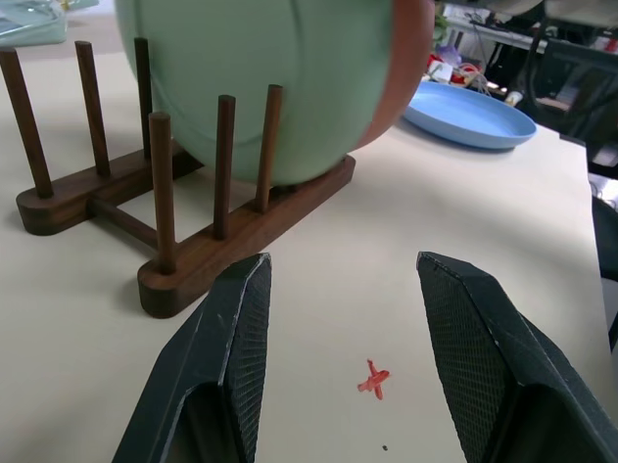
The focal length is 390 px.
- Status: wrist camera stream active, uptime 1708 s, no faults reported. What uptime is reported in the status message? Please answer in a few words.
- 1708 s
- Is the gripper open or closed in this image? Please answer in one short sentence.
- The gripper is open.
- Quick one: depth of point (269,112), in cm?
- 21.5 centimeters
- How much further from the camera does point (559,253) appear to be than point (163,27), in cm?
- 7.9 centimeters
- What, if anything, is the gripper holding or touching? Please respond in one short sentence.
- The gripper does not appear to be holding or touching anything.
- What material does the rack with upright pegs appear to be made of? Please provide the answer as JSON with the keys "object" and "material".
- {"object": "rack", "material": "wood"}
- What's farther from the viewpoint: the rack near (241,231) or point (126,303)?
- The rack near (241,231)
